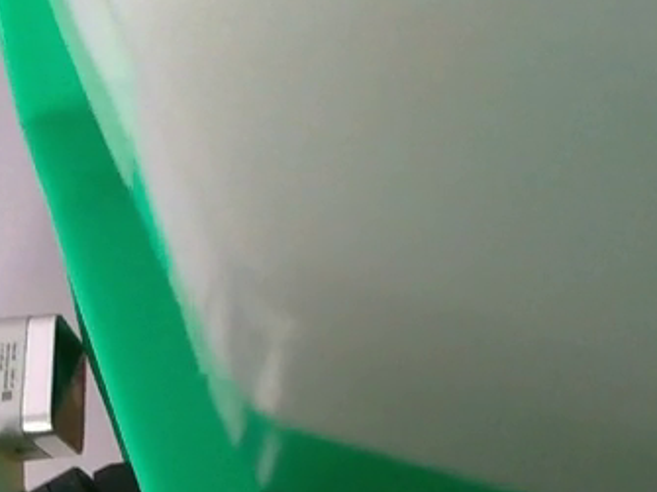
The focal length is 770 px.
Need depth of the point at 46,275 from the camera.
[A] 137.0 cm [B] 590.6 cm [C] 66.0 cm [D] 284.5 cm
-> C
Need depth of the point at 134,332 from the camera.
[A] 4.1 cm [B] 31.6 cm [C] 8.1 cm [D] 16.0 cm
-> D
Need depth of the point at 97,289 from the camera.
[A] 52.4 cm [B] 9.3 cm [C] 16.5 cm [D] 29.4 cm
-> C
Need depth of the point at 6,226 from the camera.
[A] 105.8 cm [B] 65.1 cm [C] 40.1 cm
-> B
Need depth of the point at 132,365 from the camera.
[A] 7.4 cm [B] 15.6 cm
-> B
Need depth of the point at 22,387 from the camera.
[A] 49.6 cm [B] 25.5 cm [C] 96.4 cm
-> B
